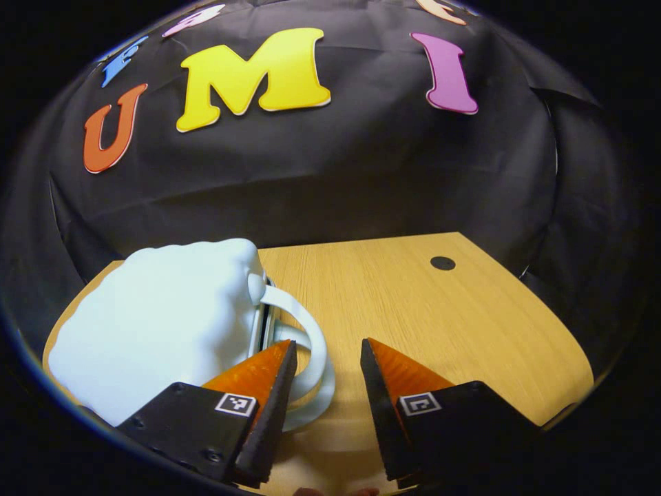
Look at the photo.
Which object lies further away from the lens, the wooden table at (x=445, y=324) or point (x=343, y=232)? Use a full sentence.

Ranking the wooden table at (x=445, y=324) and point (x=343, y=232) by depth, the farther comes out as point (x=343, y=232).

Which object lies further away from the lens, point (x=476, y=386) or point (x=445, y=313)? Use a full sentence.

Ranking point (x=476, y=386) and point (x=445, y=313) by depth, the farther comes out as point (x=445, y=313).

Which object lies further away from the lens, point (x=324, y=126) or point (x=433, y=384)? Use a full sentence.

Ranking point (x=324, y=126) and point (x=433, y=384) by depth, the farther comes out as point (x=324, y=126).

